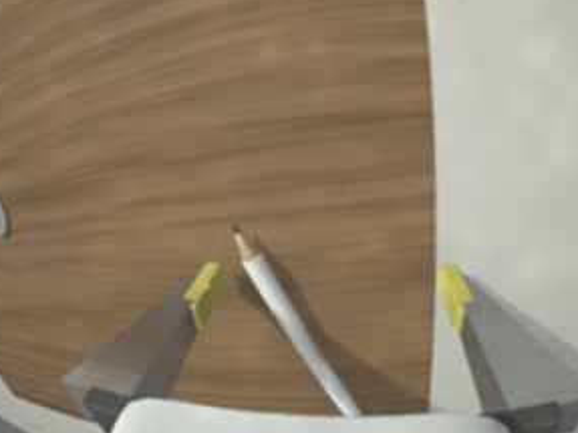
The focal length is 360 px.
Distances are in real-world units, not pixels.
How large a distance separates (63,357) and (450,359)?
24.4cm

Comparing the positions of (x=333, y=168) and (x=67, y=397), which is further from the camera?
(x=67, y=397)

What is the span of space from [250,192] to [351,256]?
1.77 inches

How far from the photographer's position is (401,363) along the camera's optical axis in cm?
15.3

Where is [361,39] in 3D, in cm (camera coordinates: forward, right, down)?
(10.2, 2.1, -5.7)

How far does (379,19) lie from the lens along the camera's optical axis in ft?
0.32

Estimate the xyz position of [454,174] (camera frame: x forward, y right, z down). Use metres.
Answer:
(0.114, 0.057, -0.015)

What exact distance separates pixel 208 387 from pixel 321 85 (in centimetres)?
16.6

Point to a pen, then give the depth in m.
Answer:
(293,325), 0.142 m

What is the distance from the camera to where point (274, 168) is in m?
0.12

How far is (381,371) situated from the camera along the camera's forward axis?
0.516 feet

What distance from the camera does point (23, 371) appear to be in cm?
23.2

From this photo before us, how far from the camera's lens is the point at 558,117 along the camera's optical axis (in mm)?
98

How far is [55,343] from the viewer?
0.649 ft

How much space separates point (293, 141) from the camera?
120 mm

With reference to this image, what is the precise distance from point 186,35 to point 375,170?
8.2 centimetres
